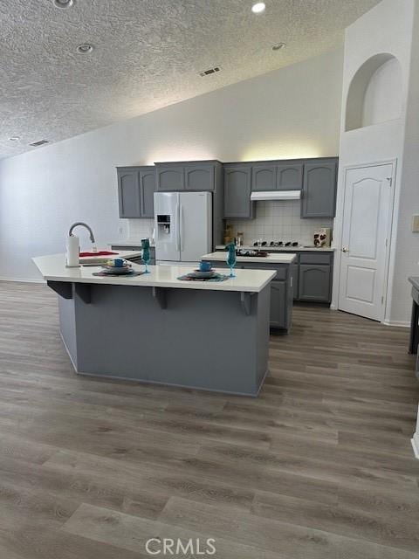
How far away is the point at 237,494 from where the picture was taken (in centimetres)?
189

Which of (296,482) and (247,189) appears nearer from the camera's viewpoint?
(296,482)

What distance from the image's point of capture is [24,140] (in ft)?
22.0

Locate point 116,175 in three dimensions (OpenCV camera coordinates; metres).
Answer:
(-1.74, -1.95, 7.26)

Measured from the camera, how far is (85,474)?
204 centimetres

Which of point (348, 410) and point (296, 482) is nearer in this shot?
point (296, 482)

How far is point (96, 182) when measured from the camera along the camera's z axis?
7418 millimetres

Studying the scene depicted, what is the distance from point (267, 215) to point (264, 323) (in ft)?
11.8

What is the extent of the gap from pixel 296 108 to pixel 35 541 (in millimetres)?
6268

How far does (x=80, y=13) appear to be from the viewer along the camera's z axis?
326cm

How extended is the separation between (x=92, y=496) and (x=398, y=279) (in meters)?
4.21

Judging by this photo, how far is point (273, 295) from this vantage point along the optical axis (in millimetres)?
4422

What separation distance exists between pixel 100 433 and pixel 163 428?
39 centimetres

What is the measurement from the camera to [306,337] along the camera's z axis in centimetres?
434

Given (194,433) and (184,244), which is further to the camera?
(184,244)

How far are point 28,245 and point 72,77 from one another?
178 inches

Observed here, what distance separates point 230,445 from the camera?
90.6 inches

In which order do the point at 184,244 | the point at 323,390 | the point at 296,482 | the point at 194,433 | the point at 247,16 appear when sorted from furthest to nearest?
the point at 184,244 → the point at 247,16 → the point at 323,390 → the point at 194,433 → the point at 296,482

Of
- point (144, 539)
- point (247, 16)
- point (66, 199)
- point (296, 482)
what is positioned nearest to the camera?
point (144, 539)

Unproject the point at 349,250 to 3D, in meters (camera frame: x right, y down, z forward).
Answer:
(1.95, -0.41, 5.39)

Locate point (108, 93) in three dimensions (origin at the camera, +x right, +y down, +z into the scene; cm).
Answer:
(-138, -256, 532)

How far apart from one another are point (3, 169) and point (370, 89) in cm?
702

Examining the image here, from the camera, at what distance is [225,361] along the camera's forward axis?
9.68 feet
